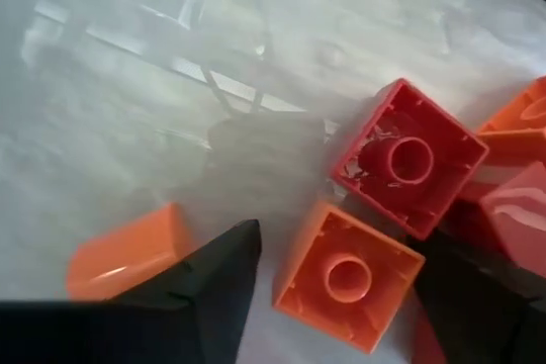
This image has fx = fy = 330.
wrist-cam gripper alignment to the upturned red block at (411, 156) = Right by 20 mm; up by 31 mm.
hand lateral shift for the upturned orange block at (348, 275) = Right by 2 mm.
